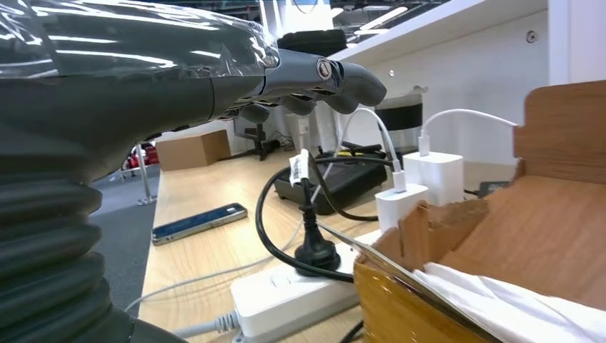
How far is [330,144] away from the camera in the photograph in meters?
0.90

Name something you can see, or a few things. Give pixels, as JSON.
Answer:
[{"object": "glossy arm cover", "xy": [136, 36]}]
